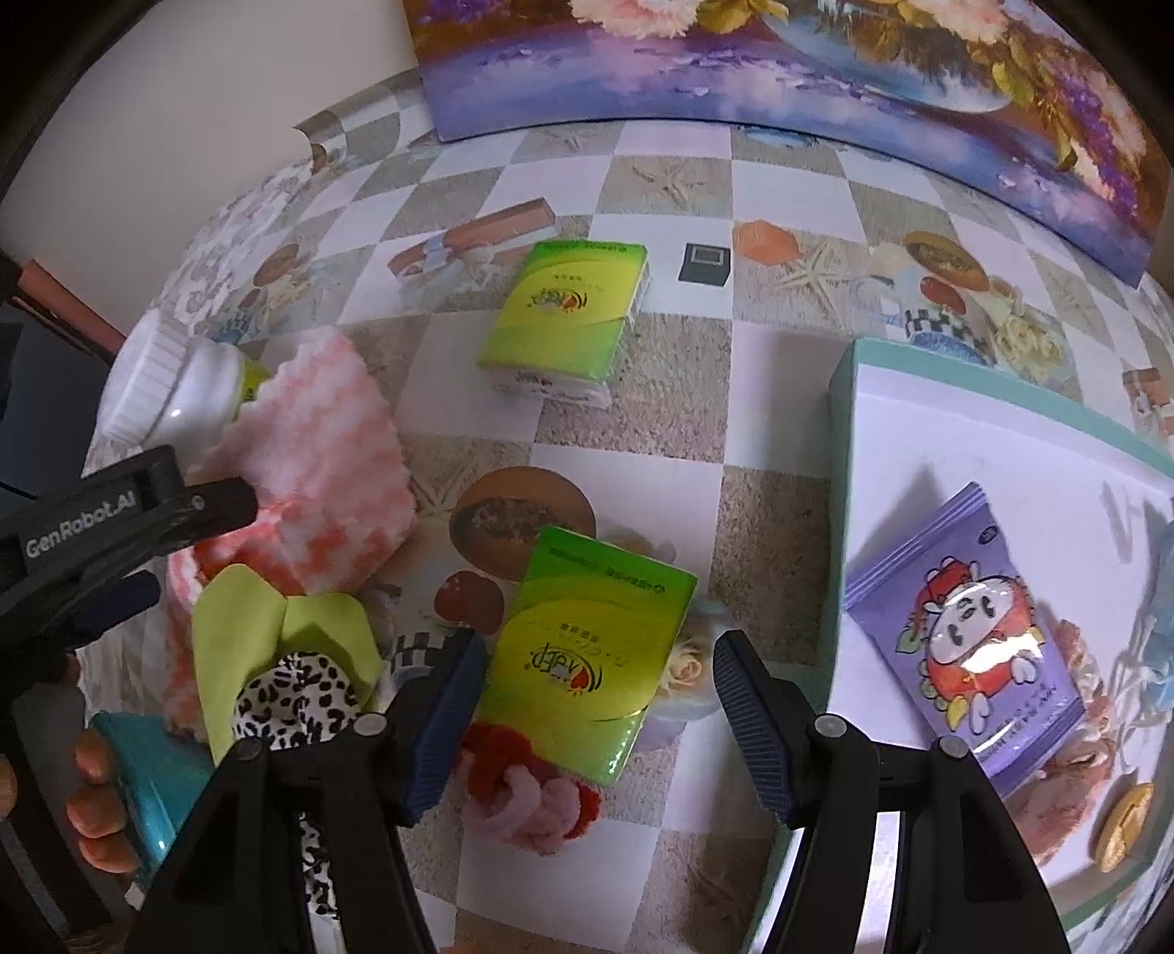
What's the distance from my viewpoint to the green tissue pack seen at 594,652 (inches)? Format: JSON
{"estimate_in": 4.6}

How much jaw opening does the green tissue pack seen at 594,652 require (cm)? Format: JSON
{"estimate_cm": 4.6}

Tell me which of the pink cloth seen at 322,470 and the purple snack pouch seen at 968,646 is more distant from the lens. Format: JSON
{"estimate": "pink cloth"}

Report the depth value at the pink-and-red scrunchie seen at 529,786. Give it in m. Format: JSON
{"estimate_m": 0.099}

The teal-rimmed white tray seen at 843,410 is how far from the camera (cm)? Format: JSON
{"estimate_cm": 12.2}

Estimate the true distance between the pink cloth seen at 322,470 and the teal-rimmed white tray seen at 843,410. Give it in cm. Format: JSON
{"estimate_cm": 19.2}

